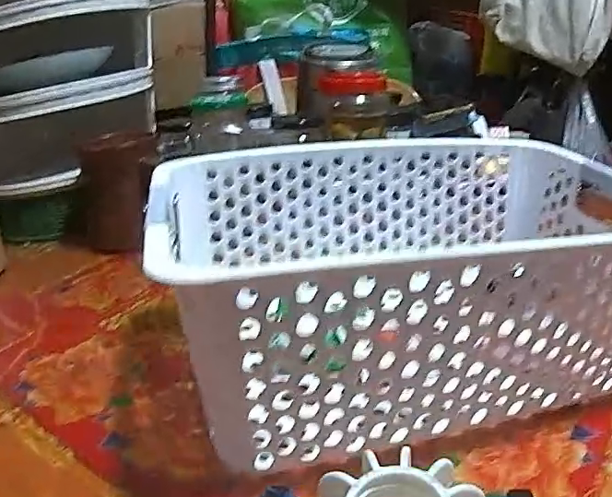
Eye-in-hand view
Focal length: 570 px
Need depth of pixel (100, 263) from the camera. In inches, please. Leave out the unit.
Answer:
21.4
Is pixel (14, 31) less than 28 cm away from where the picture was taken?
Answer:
No.
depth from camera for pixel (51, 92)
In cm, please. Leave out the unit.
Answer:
56.0
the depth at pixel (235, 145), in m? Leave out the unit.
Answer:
0.554
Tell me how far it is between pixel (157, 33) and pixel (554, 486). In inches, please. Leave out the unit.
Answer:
38.8
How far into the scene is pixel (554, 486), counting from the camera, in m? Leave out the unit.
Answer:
0.253
